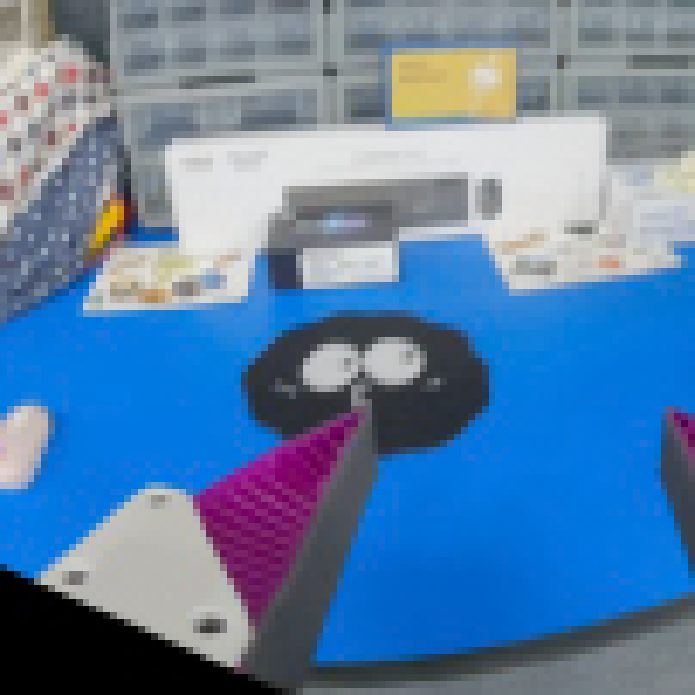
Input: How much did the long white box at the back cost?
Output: Can't tell from the photo.
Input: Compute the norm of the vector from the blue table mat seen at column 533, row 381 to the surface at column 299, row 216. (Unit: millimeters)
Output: ~339 millimetres
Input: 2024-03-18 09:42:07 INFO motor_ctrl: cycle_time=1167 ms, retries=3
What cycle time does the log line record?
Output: 1167 ms
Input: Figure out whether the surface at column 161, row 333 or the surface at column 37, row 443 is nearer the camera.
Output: the surface at column 37, row 443
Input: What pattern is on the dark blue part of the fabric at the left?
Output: Small white dots.
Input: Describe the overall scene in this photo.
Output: A gripper with magenta ridged inner surfaces reaches over a bright blue tabletop, where a dark, scallop-edged flat shape with a cartoon face lies. Behind it are a long white box picturing a keyboard and mouse, a small dark box, a yellow box and some printed cards. Translucent storage drawers fill the background, and patterned fabric sits at the left.
